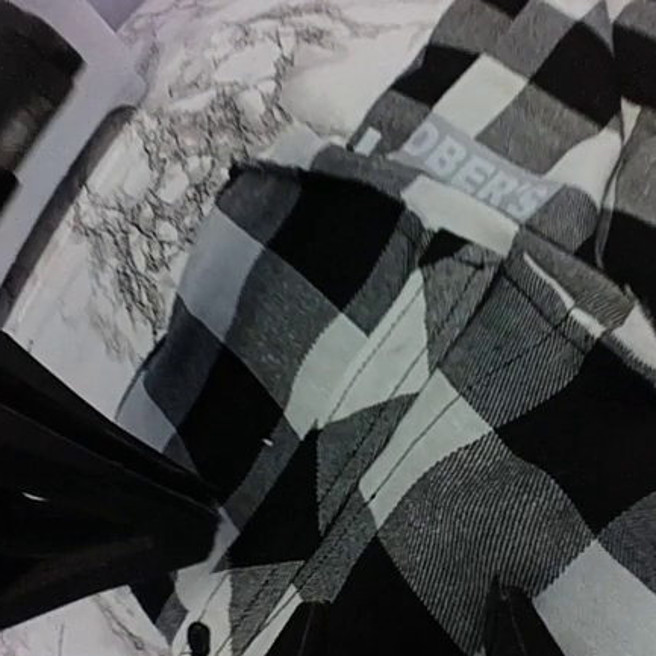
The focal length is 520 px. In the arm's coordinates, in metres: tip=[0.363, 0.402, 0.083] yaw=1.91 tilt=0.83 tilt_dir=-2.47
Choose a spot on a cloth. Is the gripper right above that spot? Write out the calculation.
Cloth: at (529, 337)
Where the gripper would land: (417, 613)
Gap right in the image ≈ 0.027 m
Gap up in the image ≈ 0.066 m
Image right, in the arm's axes = (cos(yaw), sin(yaw)) = (cos(1.91), sin(1.91)) = (-0.333, 0.943)
Image up, in the arm's axes = (-sin(yaw), cos(yaw)) = (-0.943, -0.333)
Move = gap right * image right + gap up * image up = 0.027 * (-0.333, 0.943) + 0.066 * (-0.943, -0.333) = (-0.071, 0.003) m
Goal = tip + move = (0.363, 0.402) + (-0.071, 0.003) = (0.292, 0.405) m
Distance to move = sqrt((-0.071)^2 + 0.003^2) = 0.071 m
Lined up (within 0.02 m)? 0.071 >= 0.02, so no
